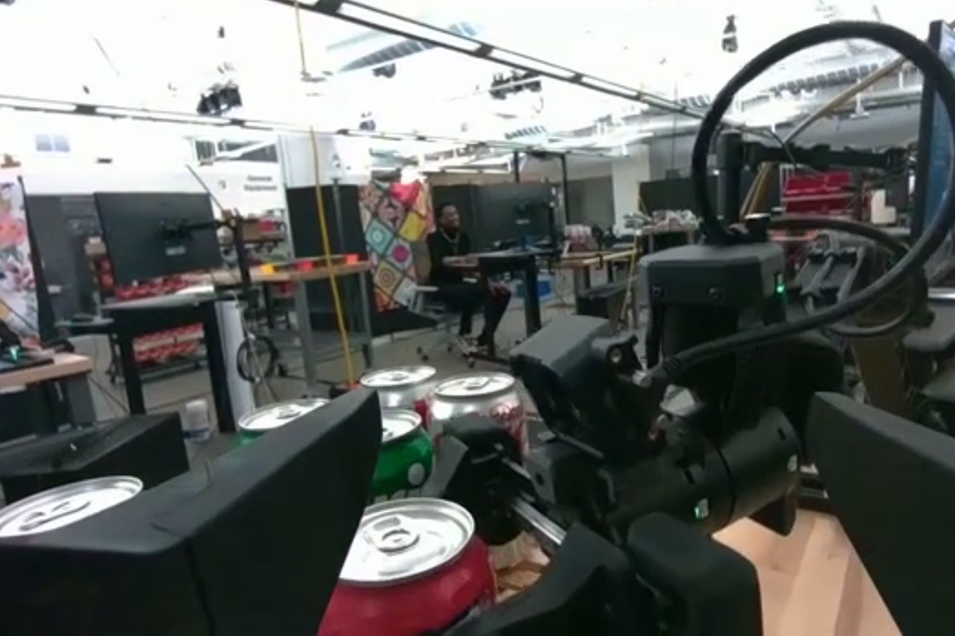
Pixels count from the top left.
Cutting a taut straight cable from the camera to each object, which object, the Sprite can located at <405, 451> or the Coke can located at <414, 587>, gets the shorter cable?
the Coke can
After a quarter turn clockwise of the image, which of the Coke can located at <414, 587> or the silver can located at <478, 392> lies closer to the right edge?
the silver can
If someone wants to set a spoon beside the Coke can located at <414, 587> on the same side as the gripper, which side, right or left, in the camera's view should they use?
right
After applying np.flipud to the image, which would appear lower, the Sprite can located at <405, 451> or the Coke can located at <414, 587>?
the Sprite can
